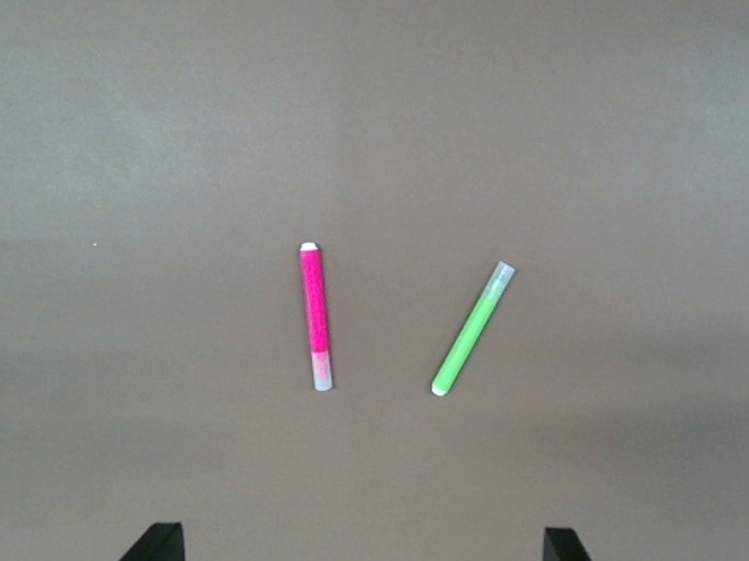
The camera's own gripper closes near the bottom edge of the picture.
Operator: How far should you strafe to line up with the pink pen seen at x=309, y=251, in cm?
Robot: left: 7.3 centimetres
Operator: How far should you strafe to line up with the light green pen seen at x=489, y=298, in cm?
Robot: right: 8.4 centimetres
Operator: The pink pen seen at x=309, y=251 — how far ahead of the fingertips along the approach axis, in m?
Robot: 0.380 metres
